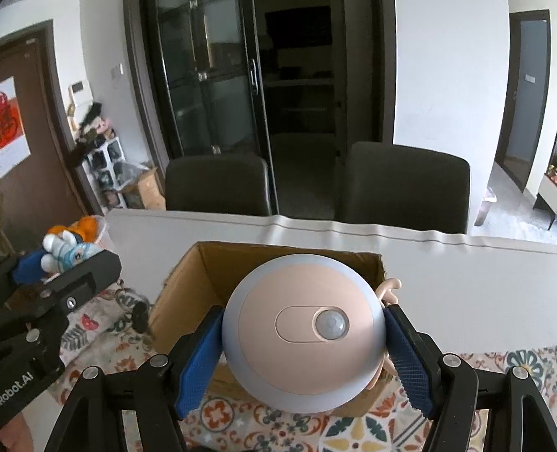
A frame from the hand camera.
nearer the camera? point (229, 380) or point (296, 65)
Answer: Point (229, 380).
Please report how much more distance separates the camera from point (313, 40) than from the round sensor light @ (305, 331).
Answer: 2.39 m.
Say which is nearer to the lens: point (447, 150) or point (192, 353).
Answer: Point (192, 353).
